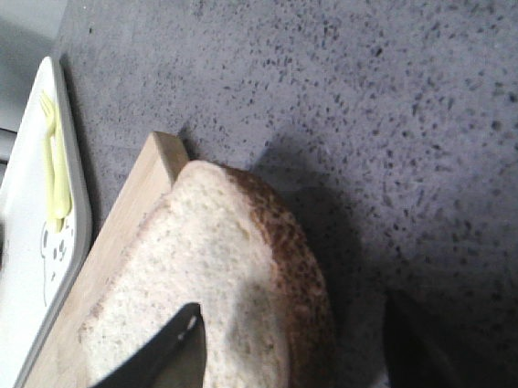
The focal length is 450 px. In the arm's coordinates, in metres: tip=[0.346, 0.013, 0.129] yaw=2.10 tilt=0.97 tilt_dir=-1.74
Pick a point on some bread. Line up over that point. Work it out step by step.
Bread: pixel (220, 246)
Going straight down, the gripper lands at: (301, 332)
Offset right in the picture ≈ -0.031 m
Offset up in the picture ≈ 0.025 m
Picture right, in the arm's axes = (cos(yaw), sin(yaw)) = (cos(2.10), sin(2.10)) = (-0.505, 0.863)
Picture up, in the arm's axes = (-sin(yaw), cos(yaw)) = (-0.863, -0.505)
Move = offset right * picture right + offset up * picture up = -0.031 * (-0.505, 0.863) + 0.025 * (-0.863, -0.505) = (-0.006, -0.039) m
New position = tip + move = (0.346, 0.013) + (-0.006, -0.039) = (0.340, -0.026) m
Length of the move = sqrt((-0.006)^2 + (-0.039)^2) = 0.039 m
Already lined up (within 0.02 m)? 0.039 >= 0.02, so no
